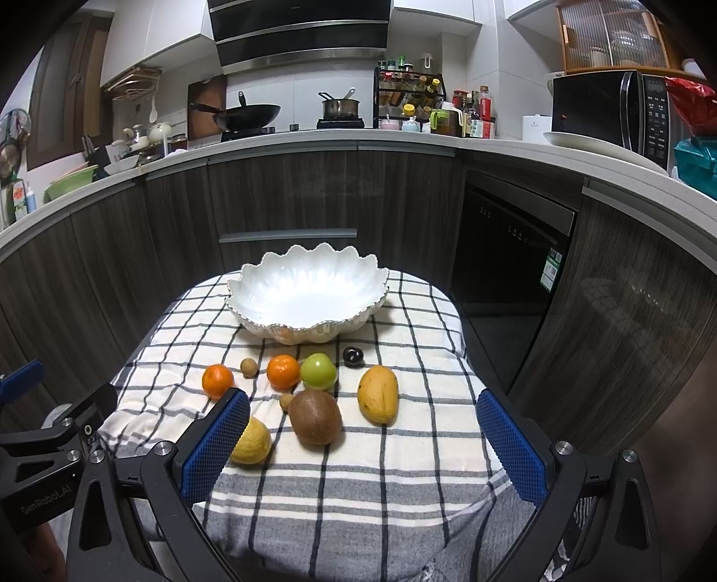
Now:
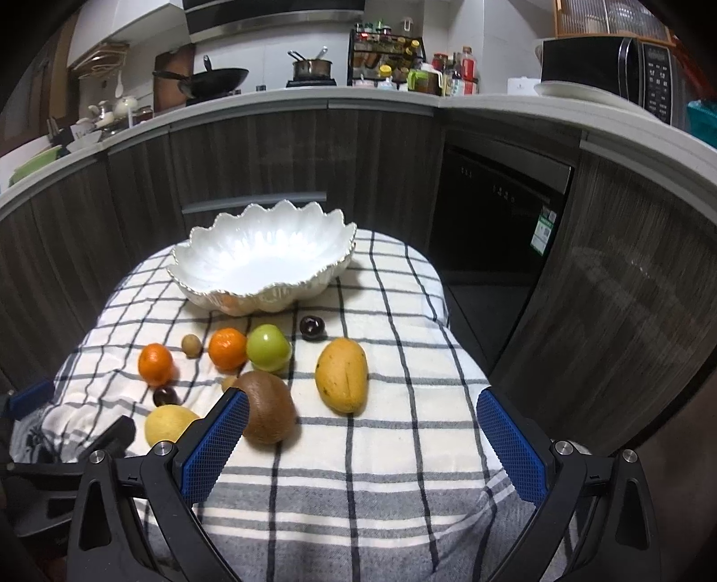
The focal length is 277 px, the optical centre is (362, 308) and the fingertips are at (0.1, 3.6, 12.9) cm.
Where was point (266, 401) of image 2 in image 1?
[322, 411]
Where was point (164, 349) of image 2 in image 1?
[226, 370]
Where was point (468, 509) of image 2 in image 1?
[474, 499]
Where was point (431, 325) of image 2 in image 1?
[450, 356]
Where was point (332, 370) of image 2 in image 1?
[371, 389]
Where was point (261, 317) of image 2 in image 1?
[309, 346]
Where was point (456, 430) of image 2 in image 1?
[467, 439]
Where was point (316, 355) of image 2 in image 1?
[357, 378]
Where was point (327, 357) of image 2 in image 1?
[367, 380]
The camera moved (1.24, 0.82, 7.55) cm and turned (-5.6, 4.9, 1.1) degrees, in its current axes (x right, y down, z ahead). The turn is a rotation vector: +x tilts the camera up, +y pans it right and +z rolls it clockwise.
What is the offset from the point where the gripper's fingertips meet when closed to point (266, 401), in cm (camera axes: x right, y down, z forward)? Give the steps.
In image 1: (322, 411)
Lens distortion: too large to triangulate
Depth ≈ 19.9 cm
Right of the camera ≈ -7.6 cm
Down from the camera ≈ 7.3 cm
From the fingertips = (right, down, depth) - fingertips = (-7.6, 7.3, 19.9) - (0.1, 3.6, 12.9) = (-7.7, 3.7, 7.0) cm
Between the fingers? no
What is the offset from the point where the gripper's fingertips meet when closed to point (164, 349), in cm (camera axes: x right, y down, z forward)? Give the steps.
In image 1: (226, 370)
Lens distortion: too large to triangulate
Depth ≈ 24.4 cm
Right of the camera ≈ -21.8 cm
Down from the camera ≈ 4.5 cm
From the fingertips = (right, down, depth) - fingertips = (-21.8, 4.5, 24.4) - (0.1, 3.6, 12.9) = (-21.9, 0.9, 11.5) cm
Between the fingers? no
